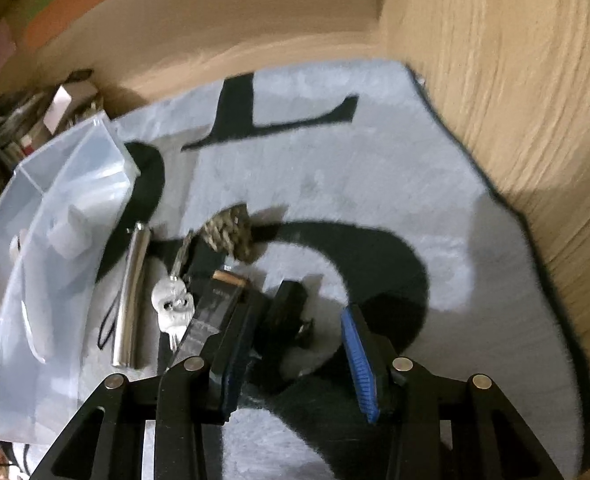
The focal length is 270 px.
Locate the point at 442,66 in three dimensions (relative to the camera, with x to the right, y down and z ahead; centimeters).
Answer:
(12.7, -15.1, 17.4)

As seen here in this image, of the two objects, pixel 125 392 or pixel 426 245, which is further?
pixel 426 245

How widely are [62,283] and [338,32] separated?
43.0 cm

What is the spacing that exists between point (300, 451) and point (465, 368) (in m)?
0.088

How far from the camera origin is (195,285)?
0.505 feet

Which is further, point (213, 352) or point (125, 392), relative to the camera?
point (213, 352)

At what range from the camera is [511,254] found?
4.75 inches

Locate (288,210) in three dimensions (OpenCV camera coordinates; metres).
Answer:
(-0.004, -0.019, 0.177)

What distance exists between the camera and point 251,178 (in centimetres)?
19.9

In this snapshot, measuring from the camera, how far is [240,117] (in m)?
0.251

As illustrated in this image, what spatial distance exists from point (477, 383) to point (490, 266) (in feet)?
0.286

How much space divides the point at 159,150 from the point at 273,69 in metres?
0.169

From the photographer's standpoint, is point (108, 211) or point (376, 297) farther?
point (108, 211)

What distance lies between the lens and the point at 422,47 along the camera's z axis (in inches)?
7.66

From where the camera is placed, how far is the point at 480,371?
9.9cm

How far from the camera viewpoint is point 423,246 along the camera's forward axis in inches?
5.68

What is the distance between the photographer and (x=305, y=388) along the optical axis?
0.114m

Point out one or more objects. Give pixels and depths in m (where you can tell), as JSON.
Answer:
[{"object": "silver tube", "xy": [131, 298], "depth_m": 0.146}, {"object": "grey mat", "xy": [347, 184], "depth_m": 0.181}, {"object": "battery", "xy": [210, 312], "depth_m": 0.125}, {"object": "box", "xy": [39, 263]}, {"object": "braided fob", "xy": [229, 231], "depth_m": 0.148}]
